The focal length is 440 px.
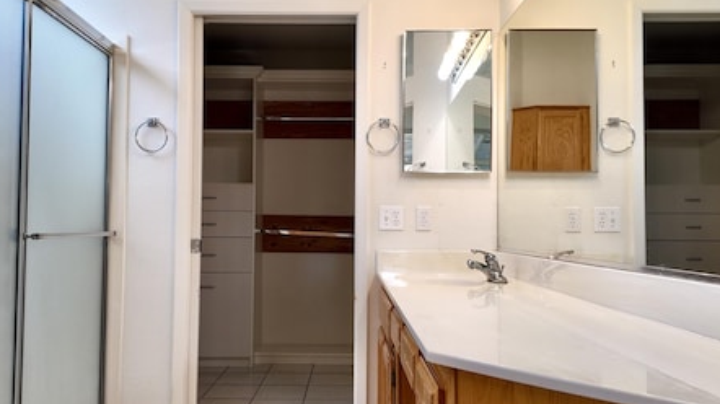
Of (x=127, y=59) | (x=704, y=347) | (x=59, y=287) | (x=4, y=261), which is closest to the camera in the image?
(x=704, y=347)

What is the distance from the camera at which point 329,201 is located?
11.6 ft

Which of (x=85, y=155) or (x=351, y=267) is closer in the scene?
(x=85, y=155)

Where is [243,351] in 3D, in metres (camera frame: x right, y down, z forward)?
(-0.85, 1.08, 3.16)

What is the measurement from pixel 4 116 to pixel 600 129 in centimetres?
195

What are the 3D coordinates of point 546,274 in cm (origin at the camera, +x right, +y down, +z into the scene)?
(67, 26, 164)

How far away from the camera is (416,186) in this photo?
6.84 ft

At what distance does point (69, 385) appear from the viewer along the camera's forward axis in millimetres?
1746

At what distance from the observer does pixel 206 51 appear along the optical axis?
3579 mm

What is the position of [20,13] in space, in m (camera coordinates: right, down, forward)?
(-1.19, -0.66, 1.48)

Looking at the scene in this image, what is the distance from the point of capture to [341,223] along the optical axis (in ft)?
11.6

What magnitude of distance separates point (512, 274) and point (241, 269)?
6.48 ft

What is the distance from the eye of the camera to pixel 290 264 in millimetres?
3463

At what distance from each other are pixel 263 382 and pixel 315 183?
4.98ft

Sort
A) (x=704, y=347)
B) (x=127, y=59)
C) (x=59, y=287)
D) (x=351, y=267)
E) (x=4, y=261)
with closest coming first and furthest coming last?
(x=704, y=347) < (x=4, y=261) < (x=59, y=287) < (x=127, y=59) < (x=351, y=267)

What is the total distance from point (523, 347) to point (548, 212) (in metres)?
1.02

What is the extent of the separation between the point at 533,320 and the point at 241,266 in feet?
7.89

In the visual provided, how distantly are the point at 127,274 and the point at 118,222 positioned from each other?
0.25 m

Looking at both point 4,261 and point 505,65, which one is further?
point 505,65

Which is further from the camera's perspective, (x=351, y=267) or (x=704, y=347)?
(x=351, y=267)

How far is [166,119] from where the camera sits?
2043 mm

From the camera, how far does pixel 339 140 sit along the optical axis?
140 inches

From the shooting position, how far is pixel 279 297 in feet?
11.2
